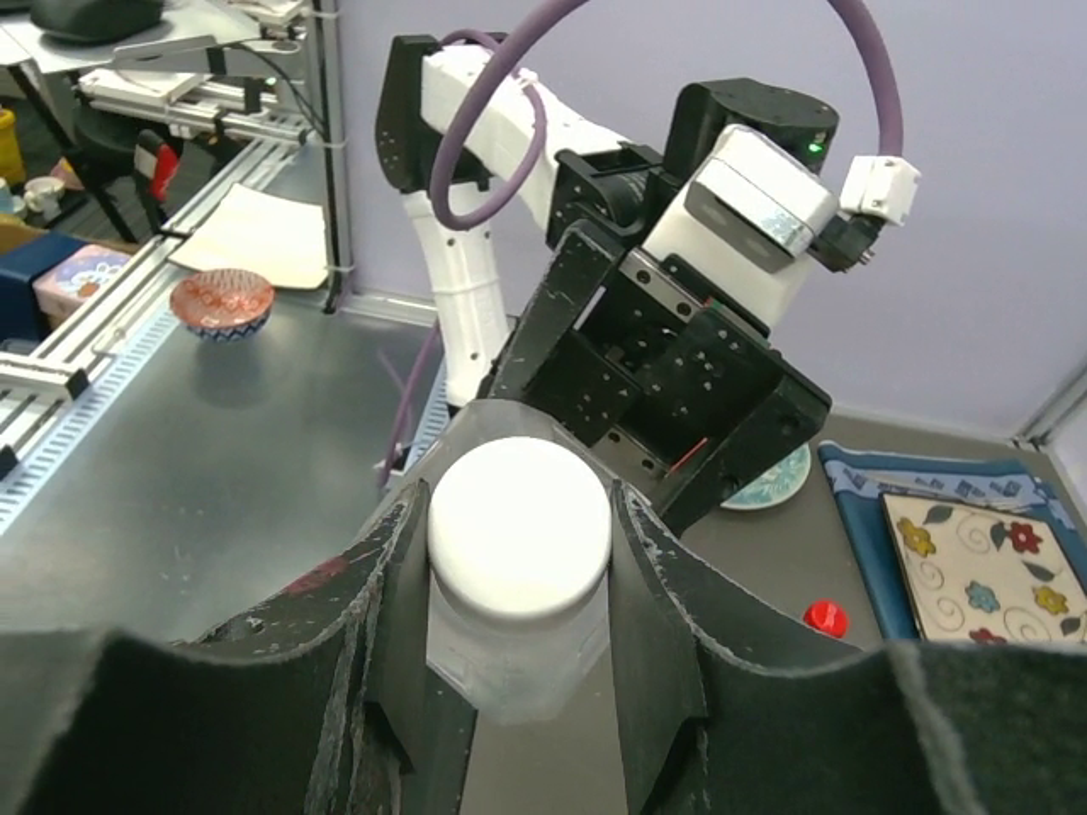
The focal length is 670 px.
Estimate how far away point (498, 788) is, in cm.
53.0
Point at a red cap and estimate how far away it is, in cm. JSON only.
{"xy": [824, 615], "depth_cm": 49.7}
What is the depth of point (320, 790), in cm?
6.4
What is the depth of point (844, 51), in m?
0.663
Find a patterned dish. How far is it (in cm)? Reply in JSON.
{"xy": [225, 304], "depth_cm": 81.0}
